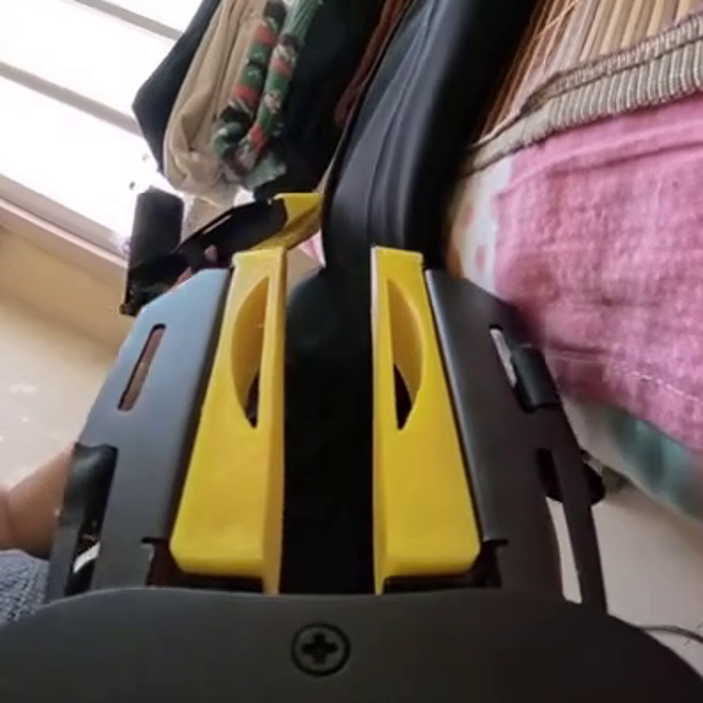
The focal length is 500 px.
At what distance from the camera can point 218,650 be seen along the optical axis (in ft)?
0.161

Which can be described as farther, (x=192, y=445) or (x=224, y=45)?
(x=224, y=45)

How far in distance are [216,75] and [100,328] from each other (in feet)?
4.990

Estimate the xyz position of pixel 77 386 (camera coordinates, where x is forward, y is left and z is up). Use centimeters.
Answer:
(154.9, 93.2, -14.5)

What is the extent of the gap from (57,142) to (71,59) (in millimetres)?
396

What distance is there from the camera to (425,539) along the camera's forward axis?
0.067m

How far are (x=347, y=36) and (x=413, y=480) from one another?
0.822m

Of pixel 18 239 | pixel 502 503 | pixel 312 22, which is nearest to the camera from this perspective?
pixel 502 503

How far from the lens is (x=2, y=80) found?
170.6cm

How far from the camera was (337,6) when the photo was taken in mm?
699

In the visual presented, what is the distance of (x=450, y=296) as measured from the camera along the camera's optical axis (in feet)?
0.340

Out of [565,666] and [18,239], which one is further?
[18,239]

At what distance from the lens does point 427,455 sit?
7.6 centimetres

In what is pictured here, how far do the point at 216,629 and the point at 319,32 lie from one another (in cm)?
84.1

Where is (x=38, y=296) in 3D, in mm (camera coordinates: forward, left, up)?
(1842, 1326, 196)

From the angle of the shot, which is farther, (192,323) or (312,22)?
(312,22)

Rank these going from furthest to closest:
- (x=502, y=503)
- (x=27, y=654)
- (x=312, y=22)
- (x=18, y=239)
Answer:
(x=18, y=239), (x=312, y=22), (x=502, y=503), (x=27, y=654)

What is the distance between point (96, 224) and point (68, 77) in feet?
2.320

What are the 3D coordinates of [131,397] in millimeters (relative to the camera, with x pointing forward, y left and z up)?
(81, 38, -9)

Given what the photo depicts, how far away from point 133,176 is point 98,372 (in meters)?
0.855

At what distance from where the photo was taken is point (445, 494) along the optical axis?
7.2 cm

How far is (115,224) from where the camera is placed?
1.946m

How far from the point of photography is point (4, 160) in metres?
1.806
